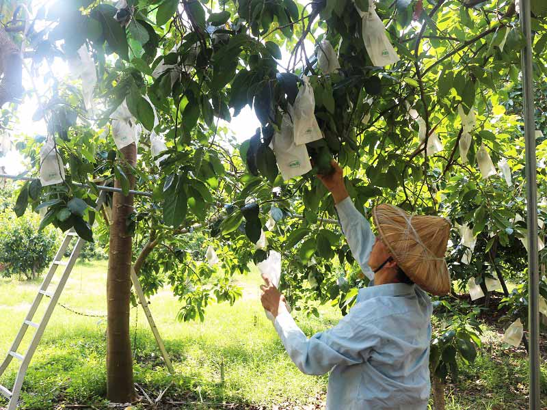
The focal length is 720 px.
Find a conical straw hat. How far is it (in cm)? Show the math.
Position in the image: (416, 245)
Edges: (383, 203), (449, 291)
Size in pixels = sqrt((449 - 383)**2 + (291 - 203)**2) = 110 px
Real size ~ 39.7 cm
Depth = focal length * real size / size in pixels = 720 * 39.7 / 110 = 259.9 cm
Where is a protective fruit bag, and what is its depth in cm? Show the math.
Position in the image: (290, 151)
Edges: (283, 115), (296, 176)
Size in pixels = sqrt((296 - 283)**2 + (176 - 115)**2) = 62 px
Real size ~ 20.7 cm
Depth = focal length * real size / size in pixels = 720 * 20.7 / 62 = 240.4 cm
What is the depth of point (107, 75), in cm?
262.4
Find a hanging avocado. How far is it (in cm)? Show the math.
Position in the image: (321, 157)
Edges: (314, 141), (327, 175)
Size in pixels = sqrt((327 - 314)**2 + (175 - 141)**2) = 36 px
Real size ~ 12.9 cm
Depth = focal length * real size / size in pixels = 720 * 12.9 / 36 = 258.0 cm
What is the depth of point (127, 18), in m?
2.261
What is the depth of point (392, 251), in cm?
258.3
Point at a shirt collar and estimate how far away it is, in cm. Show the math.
Position in the image: (385, 290)
Edges: (358, 294), (414, 287)
Size in pixels = sqrt((414 - 358)**2 + (294 - 287)**2) = 56 px
Real size ~ 20.4 cm
Depth = focal length * real size / size in pixels = 720 * 20.4 / 56 = 262.3 cm
